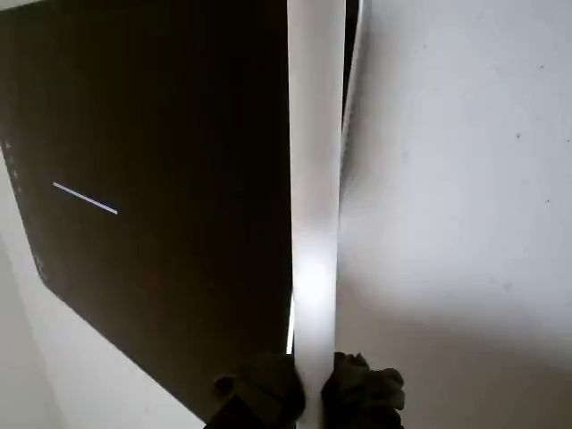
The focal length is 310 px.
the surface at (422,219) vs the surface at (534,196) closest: the surface at (534,196)
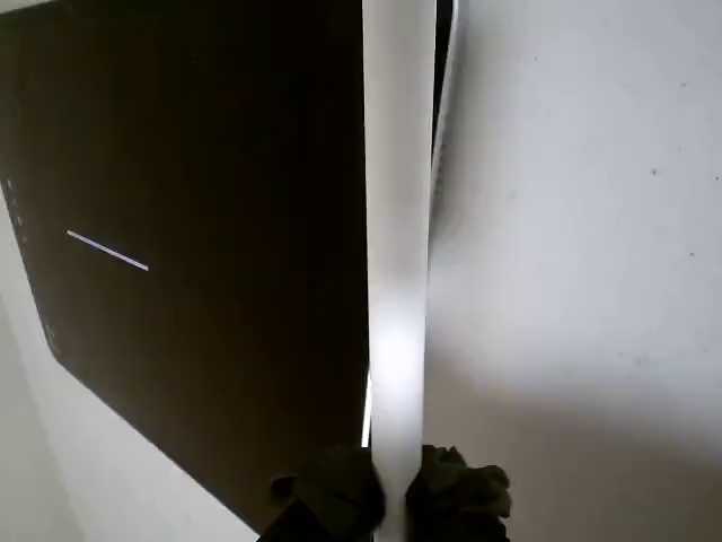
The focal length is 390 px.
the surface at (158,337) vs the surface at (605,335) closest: the surface at (605,335)
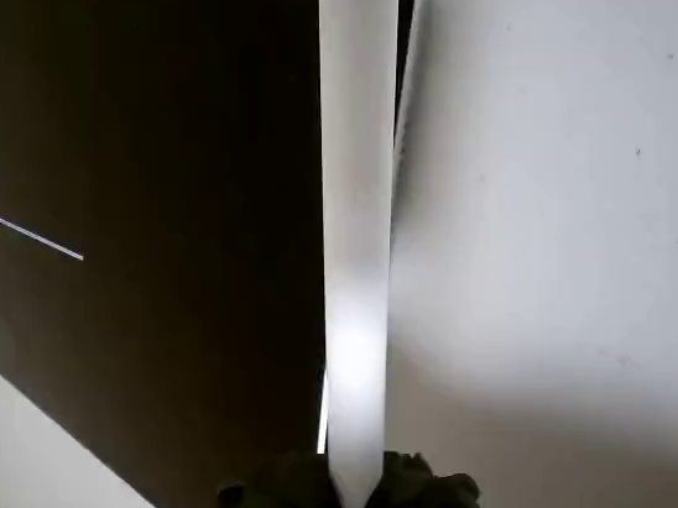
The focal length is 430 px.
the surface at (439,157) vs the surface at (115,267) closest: the surface at (439,157)
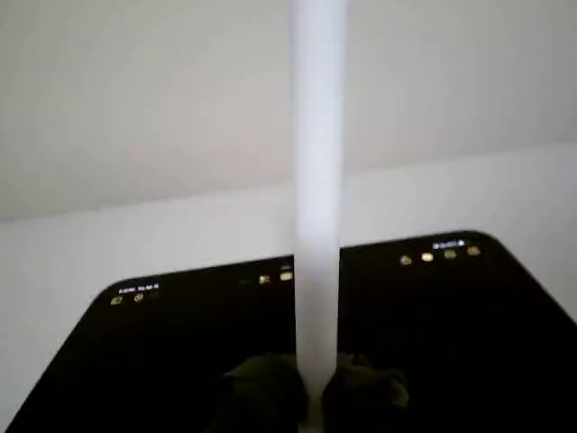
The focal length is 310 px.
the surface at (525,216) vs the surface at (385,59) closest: the surface at (525,216)
